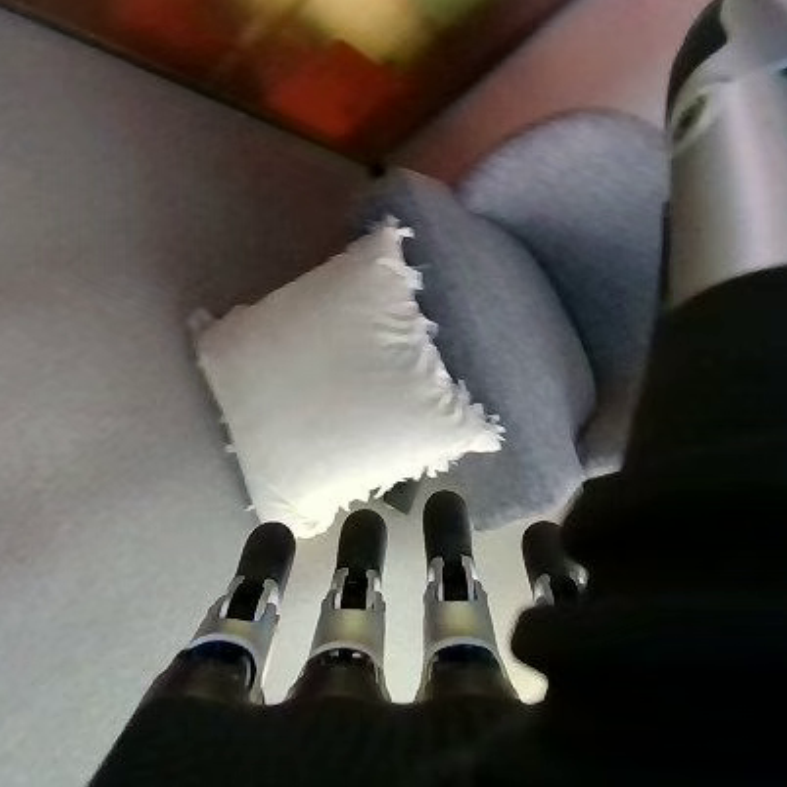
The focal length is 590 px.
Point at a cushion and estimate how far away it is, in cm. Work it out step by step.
Location: (339, 400)
Edges: (290, 283), (387, 487)
Size in pixels = sqrt((387 - 290)^2 + (487 - 283)^2) = 226 px
Actual size ≈ 33.1 cm
Distance from the camera = focal length * actual size / size in pixels = 590 * 33.1 / 226 = 86.4 cm
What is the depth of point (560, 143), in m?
1.054
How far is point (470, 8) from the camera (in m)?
1.357
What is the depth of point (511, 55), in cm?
152.9
